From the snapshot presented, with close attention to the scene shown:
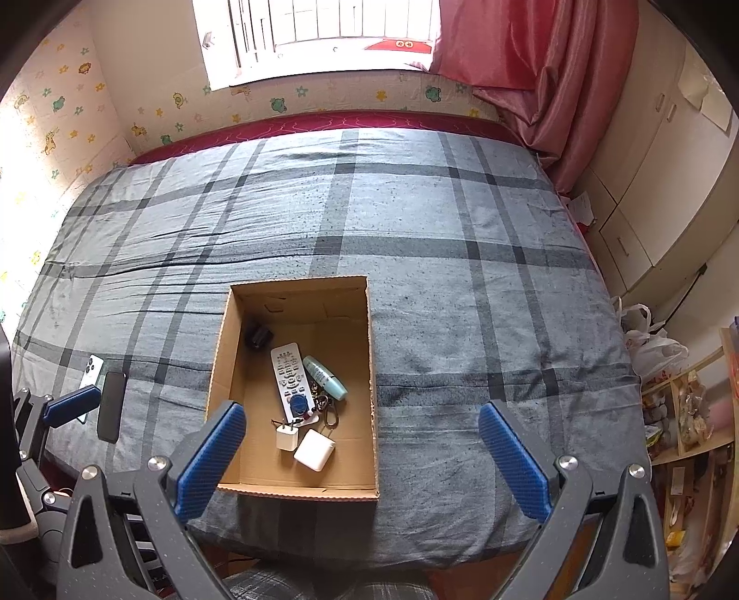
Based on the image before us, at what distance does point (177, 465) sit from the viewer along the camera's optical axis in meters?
0.070

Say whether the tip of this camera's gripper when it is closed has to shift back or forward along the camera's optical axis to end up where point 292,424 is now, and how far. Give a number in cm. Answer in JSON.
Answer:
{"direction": "forward", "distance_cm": 25.2}

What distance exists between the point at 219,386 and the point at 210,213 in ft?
1.805

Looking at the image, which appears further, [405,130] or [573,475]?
[405,130]

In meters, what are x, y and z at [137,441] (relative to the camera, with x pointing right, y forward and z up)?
(-0.426, 0.369, -0.229)

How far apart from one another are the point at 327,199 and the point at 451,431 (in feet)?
1.894

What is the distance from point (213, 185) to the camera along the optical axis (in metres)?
0.715

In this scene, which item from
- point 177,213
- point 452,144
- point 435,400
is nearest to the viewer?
point 435,400

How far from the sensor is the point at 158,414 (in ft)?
1.315

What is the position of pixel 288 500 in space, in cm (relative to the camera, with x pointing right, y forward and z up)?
(-11.0, 34.4, -26.2)

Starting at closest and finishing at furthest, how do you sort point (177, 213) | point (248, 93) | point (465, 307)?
point (465, 307)
point (177, 213)
point (248, 93)

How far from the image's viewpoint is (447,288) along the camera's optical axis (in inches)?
20.53

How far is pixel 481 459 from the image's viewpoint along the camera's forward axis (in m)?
0.368

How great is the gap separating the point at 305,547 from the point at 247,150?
1.075m

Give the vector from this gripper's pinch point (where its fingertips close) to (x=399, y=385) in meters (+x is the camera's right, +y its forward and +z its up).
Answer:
(0.053, 0.306, -0.065)

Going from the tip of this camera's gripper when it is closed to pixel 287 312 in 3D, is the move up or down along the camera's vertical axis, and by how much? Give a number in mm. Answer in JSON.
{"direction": "up", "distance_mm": 49}

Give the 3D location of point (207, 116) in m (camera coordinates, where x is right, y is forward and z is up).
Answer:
(-0.788, 0.988, 1.023)

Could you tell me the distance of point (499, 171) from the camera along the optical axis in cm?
71.1

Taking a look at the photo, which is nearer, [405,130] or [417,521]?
[417,521]

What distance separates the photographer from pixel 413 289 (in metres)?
0.521

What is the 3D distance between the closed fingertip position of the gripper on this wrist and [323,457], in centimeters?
28.1

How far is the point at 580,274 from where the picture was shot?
0.522 m

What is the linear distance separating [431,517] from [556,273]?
55.2 cm

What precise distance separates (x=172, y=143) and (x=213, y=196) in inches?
35.81

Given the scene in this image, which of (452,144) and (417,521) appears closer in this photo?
(417,521)

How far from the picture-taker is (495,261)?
550 mm

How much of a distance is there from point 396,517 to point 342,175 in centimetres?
77.2
